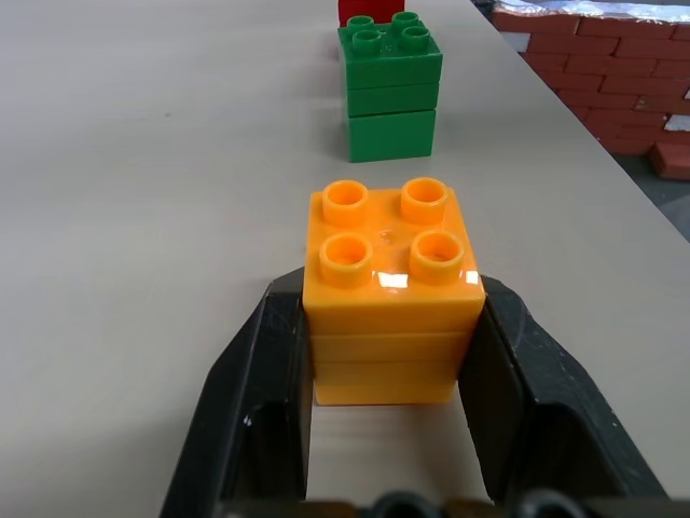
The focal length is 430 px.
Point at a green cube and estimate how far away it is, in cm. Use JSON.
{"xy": [394, 135], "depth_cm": 15.0}
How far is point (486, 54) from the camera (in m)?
0.216
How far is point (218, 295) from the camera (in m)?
0.113
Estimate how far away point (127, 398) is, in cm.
9.5
